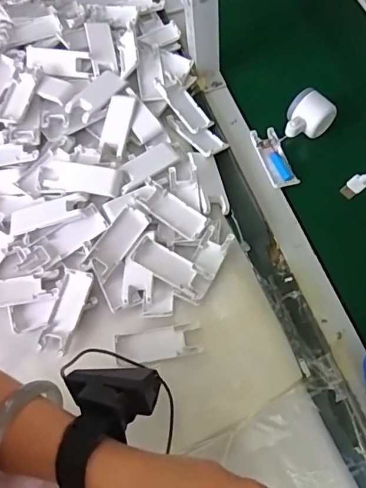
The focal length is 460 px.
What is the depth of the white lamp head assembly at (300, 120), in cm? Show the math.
Endpoints: (263, 166), (336, 108)
True span ≈ 13.8 cm
Apparent span = sqrt((336 - 263)^2 + (166 - 108)^2) = 93 px
Distance = focal length * true span / apparent span = 460 * 13.8 / 93 = 68.3 cm
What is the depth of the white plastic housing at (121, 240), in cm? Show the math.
Endpoints: (142, 212), (94, 272)
True span ≈ 9.9 cm
Apparent span = sqrt((142 - 94)^2 + (272 - 212)^2) = 77 px
Distance = focal length * true span / apparent span = 460 * 9.9 / 77 = 59.1 cm
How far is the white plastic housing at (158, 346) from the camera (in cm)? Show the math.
Endpoints: (114, 341), (199, 326)
True span ≈ 10.5 cm
Apparent span = sqrt((199 - 114)^2 + (341 - 326)^2) = 86 px
Distance = focal length * true span / apparent span = 460 * 10.5 / 86 = 56.2 cm
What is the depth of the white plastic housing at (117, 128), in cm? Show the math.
Endpoints: (125, 95), (107, 161)
True span ≈ 9.8 cm
Apparent span = sqrt((125 - 107)^2 + (161 - 95)^2) = 68 px
Distance = focal length * true span / apparent span = 460 * 9.8 / 68 = 66.3 cm
